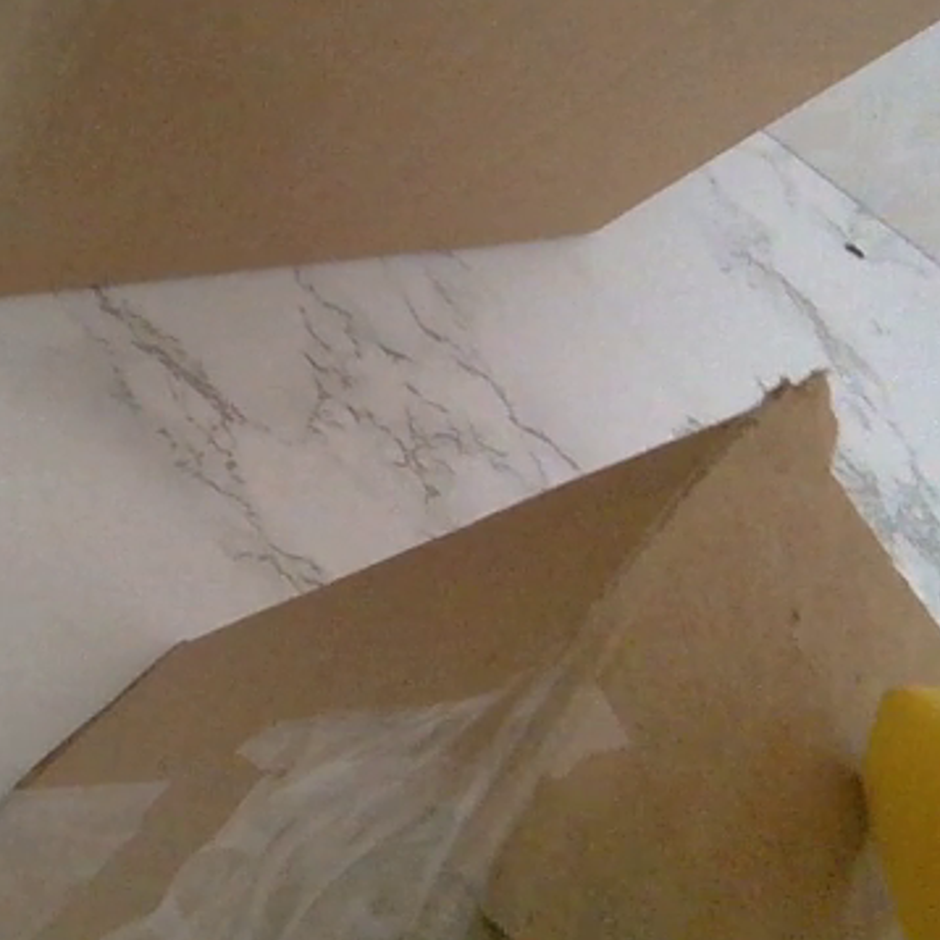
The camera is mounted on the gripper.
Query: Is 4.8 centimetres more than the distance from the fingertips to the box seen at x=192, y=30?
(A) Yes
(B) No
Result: B
